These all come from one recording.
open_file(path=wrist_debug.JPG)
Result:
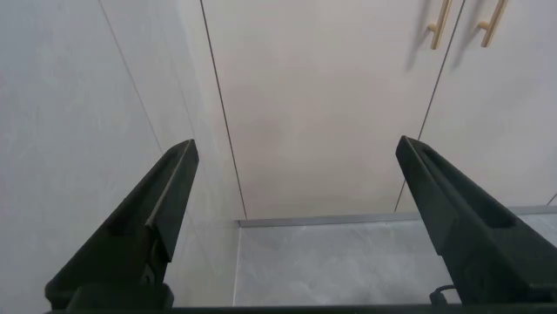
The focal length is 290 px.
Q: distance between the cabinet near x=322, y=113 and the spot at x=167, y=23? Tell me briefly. I get 0.301 m.
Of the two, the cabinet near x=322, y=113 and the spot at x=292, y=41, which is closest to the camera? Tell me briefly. The spot at x=292, y=41 is nearer.
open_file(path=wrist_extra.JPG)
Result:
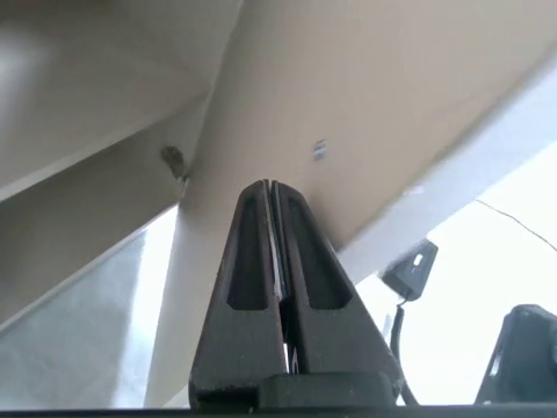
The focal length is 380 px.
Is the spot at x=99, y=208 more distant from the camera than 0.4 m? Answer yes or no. yes
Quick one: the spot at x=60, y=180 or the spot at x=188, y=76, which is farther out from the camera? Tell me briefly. The spot at x=60, y=180 is deeper.
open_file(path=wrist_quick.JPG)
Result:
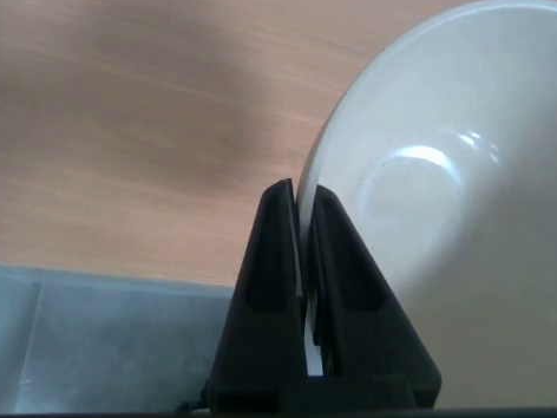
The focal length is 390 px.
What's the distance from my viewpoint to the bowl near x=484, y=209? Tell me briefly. It's roughly 0.161 m from the lens.
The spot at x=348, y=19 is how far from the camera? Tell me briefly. 0.348 m.
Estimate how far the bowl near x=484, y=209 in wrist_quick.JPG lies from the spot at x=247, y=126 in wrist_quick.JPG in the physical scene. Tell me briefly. roughly 0.172 m
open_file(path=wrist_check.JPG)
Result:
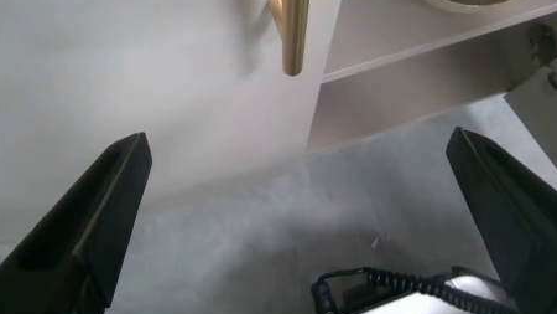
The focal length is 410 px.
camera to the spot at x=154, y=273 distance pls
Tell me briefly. Estimated at 0.732 m.
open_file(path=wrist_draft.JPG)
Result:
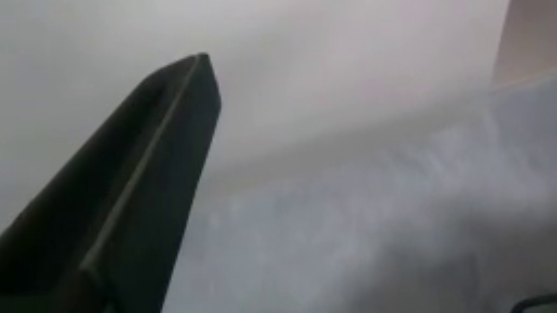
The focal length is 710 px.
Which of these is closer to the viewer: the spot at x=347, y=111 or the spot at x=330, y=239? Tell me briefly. Closer: the spot at x=347, y=111
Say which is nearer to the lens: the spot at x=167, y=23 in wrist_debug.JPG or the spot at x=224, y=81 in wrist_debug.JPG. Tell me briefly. I'd say the spot at x=167, y=23 in wrist_debug.JPG.
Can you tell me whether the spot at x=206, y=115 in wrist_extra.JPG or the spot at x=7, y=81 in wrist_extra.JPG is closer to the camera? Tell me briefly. The spot at x=7, y=81 in wrist_extra.JPG is closer to the camera.
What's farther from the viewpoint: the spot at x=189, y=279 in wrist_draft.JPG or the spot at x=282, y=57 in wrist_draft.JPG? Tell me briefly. That's the spot at x=189, y=279 in wrist_draft.JPG.
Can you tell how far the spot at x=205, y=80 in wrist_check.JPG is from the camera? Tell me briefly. Approximately 0.252 m.
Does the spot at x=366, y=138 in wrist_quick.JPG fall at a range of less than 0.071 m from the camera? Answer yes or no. no
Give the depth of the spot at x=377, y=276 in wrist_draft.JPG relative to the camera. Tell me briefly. The camera is 0.753 m from the spot at x=377, y=276 in wrist_draft.JPG.
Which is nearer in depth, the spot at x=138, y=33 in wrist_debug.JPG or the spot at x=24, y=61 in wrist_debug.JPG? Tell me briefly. Should be the spot at x=24, y=61 in wrist_debug.JPG.
